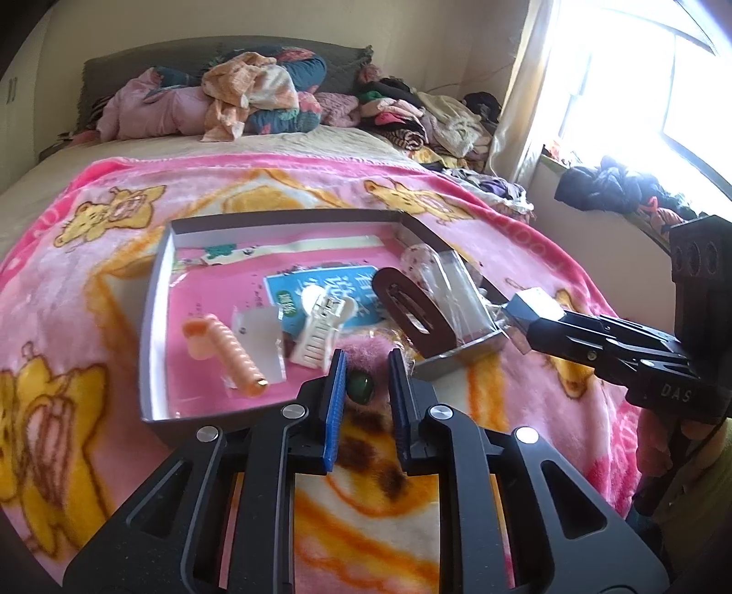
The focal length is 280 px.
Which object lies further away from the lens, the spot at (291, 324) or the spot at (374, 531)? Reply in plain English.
the spot at (291, 324)

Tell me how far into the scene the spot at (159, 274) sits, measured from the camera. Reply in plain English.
Looks like 19.1cm.

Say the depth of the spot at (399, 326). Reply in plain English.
It's 22.3cm away.

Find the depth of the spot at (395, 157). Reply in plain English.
About 94.0cm.

